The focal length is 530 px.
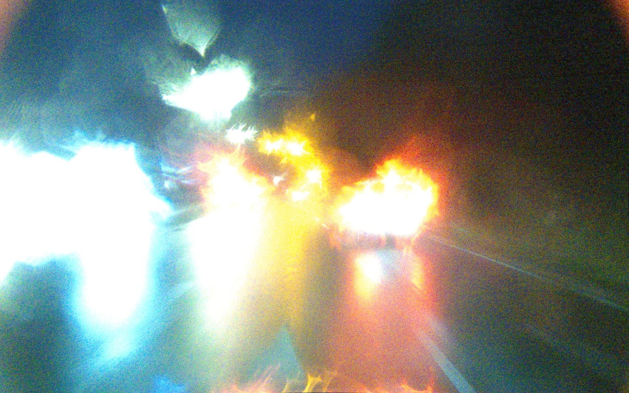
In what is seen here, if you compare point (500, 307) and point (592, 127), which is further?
point (592, 127)

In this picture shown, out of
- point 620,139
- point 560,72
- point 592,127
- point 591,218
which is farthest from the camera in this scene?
point 560,72

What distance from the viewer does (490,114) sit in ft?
87.8

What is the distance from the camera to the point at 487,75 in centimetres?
2649

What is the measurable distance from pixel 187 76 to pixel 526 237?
14.4 m

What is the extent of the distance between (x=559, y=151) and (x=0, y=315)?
17465mm

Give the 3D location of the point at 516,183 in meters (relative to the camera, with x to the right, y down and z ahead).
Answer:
(5.55, -0.26, 14.89)

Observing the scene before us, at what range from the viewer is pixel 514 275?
1016 centimetres

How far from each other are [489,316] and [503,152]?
1790 cm

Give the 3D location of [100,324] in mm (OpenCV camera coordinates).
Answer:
(-2577, 1471, 6219)

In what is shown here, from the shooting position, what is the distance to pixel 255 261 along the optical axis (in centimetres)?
1146

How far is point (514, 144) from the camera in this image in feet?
76.2

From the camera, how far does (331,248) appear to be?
47.1 feet

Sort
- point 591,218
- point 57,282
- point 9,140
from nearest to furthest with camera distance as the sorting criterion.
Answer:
1. point 57,282
2. point 591,218
3. point 9,140

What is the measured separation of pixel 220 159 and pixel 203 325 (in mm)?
48632

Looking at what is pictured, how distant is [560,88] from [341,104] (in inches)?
1755

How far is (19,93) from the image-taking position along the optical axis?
56147mm

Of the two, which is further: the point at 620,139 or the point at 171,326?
the point at 620,139

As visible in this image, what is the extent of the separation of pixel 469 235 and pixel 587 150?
183 inches

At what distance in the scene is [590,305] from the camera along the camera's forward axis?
24.7ft

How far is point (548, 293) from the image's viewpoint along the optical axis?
27.0ft

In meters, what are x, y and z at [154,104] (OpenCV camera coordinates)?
(-6.61, -3.39, 21.14)

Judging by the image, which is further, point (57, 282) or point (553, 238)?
point (553, 238)
